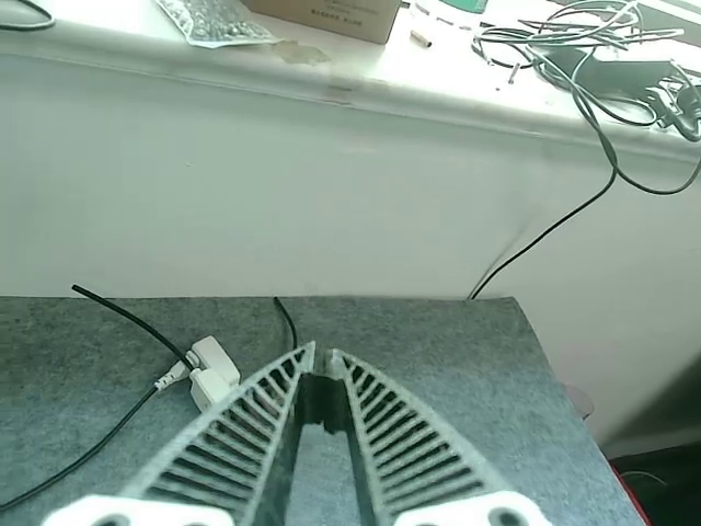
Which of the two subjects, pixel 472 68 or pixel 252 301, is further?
pixel 252 301

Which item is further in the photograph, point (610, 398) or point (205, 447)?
point (610, 398)

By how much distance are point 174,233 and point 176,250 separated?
20 mm

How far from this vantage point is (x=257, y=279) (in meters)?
0.506

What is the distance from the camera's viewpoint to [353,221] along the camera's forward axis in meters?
0.482

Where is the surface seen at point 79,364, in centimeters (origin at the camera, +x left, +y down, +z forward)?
(23.8, 8.4, 41.5)

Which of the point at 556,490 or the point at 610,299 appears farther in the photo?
the point at 610,299

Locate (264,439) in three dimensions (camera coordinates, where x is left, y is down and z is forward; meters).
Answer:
(0.019, 0.035, 0.097)

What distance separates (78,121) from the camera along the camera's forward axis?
34.0cm

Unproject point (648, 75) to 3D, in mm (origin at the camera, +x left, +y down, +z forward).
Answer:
(-270, -179, 468)

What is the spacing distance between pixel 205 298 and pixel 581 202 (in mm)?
417

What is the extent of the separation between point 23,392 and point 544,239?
1.743ft

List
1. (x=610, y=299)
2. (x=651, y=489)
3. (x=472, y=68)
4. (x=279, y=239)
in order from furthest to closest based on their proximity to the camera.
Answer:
(x=651, y=489), (x=610, y=299), (x=279, y=239), (x=472, y=68)

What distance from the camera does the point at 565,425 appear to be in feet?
1.707

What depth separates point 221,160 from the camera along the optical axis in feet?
1.288

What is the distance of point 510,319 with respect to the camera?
615 millimetres

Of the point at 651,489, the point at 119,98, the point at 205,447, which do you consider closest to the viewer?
the point at 205,447

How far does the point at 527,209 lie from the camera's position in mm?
536

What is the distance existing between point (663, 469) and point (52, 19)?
55.51 inches

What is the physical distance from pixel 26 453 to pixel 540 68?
522 mm

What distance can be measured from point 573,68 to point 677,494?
1125 millimetres

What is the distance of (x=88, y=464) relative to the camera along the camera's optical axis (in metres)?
0.364

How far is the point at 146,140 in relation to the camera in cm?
36.4
